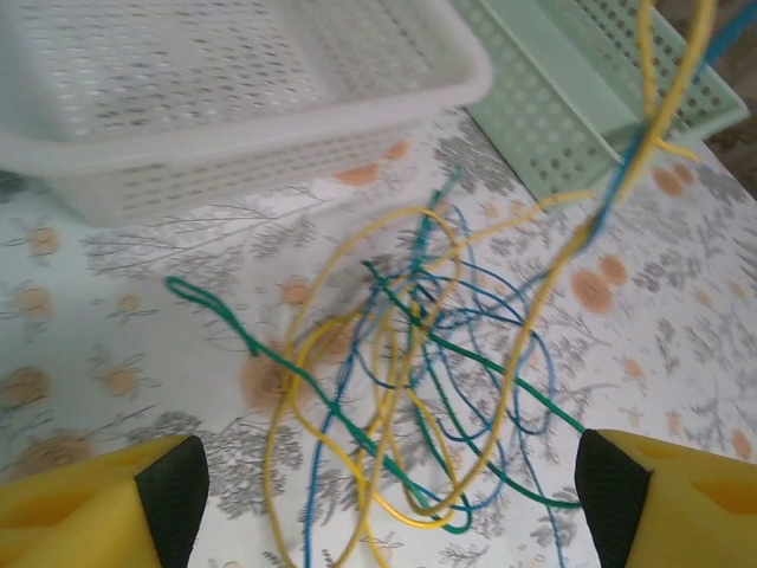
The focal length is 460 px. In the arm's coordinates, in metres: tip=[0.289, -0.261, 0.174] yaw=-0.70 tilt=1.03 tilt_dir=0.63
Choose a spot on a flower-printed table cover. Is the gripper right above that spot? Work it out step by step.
Flower-printed table cover: pixel (111, 363)
Going straight down, the gripper lands at: (273, 514)
Gap right in the image ≈ -0.087 m
Gap up in the image ≈ 0.065 m
Image right, in the arm's axes = (cos(yaw), sin(yaw)) = (cos(-0.70), sin(-0.70)) = (0.765, -0.644)
Image up, in the arm's axes = (-sin(yaw), cos(yaw)) = (0.644, 0.765)
Move = gap right × image right + gap up × image up = -0.087 × (0.765, -0.644) + 0.065 × (0.644, 0.765) = (-0.025, 0.106) m
Goal = tip + move = (0.289, -0.261) + (-0.025, 0.106) = (0.264, -0.155) m
Distance to move = √((-0.025)² + 0.106²) = 0.109 m
Lined up (within 0.02 m)? 0.109 ≥ 0.02, so no
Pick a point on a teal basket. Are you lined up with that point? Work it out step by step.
Teal basket: pixel (561, 113)
Going straight down, the gripper lands at: (273, 514)
Gap right in the image ≈ 0.171 m
Gap up in the image ≈ 0.264 m
Image right, in the arm's axes = (cos(yaw), sin(yaw)) = (cos(-0.70), sin(-0.70)) = (0.765, -0.644)
Image up, in the arm's axes = (-sin(yaw), cos(yaw)) = (0.644, 0.765)
Move = gap right × image right + gap up × image up = 0.171 × (0.765, -0.644) + 0.264 × (0.644, 0.765) = (0.301, 0.092) m
Goal = tip + move = (0.289, -0.261) + (0.301, 0.092) = (0.590, -0.169) m
Distance to move = √(0.301² + 0.092²) = 0.315 m
Lined up (within 0.02 m)? 0.315 ≥ 0.02, so no
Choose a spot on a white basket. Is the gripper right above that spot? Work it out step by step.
White basket: pixel (150, 107)
Going straight down, the gripper lands at: (273, 514)
Gap right in the image ≈ -0.107 m
Gap up in the image ≈ 0.233 m
Image right, in the arm's axes = (cos(yaw), sin(yaw)) = (cos(-0.70), sin(-0.70)) = (0.765, -0.644)
Image up, in the arm's axes = (-sin(yaw), cos(yaw)) = (0.644, 0.765)
Move = gap right × image right + gap up × image up = -0.107 × (0.765, -0.644) + 0.233 × (0.644, 0.765) = (0.068, 0.247) m
Goal = tip + move = (0.289, -0.261) + (0.068, 0.247) = (0.357, -0.014) m
Distance to move = √(0.068² + 0.247²) = 0.256 m
Lined up (within 0.02 m)? 0.256 ≥ 0.02, so no
